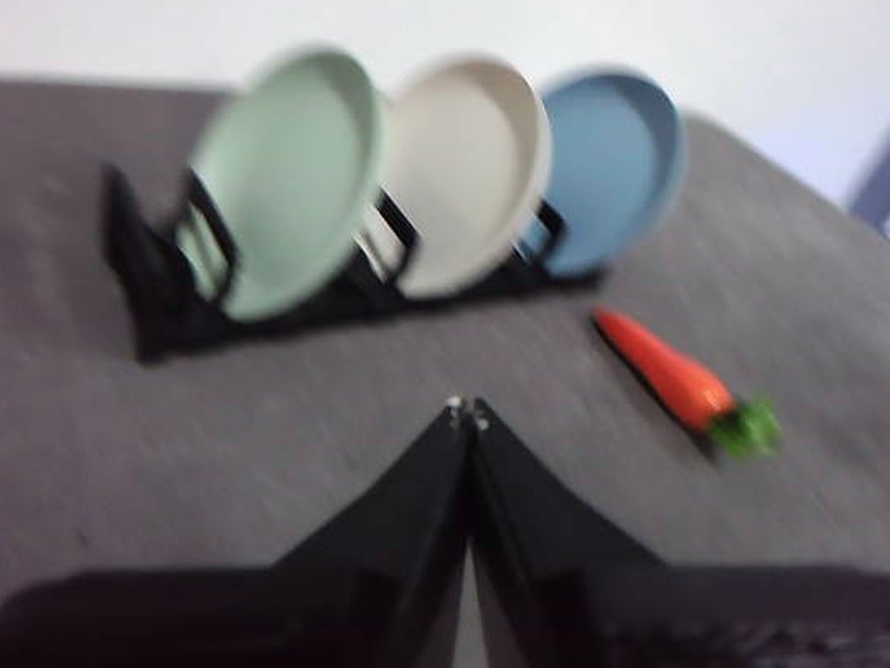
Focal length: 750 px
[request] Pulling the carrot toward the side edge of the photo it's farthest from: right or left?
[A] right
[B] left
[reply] [B]
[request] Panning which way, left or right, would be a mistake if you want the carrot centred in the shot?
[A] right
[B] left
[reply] [B]
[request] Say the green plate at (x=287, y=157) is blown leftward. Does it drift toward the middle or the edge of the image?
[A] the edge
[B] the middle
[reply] [A]
